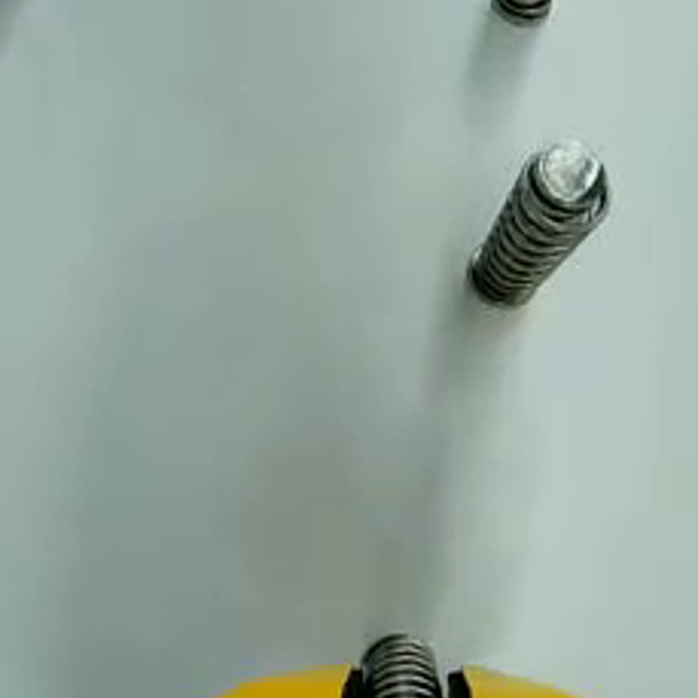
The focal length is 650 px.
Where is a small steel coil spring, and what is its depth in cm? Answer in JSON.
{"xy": [559, 196], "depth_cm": 9.6}
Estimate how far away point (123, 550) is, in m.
0.141
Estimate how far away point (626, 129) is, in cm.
16.0
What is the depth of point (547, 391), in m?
0.150
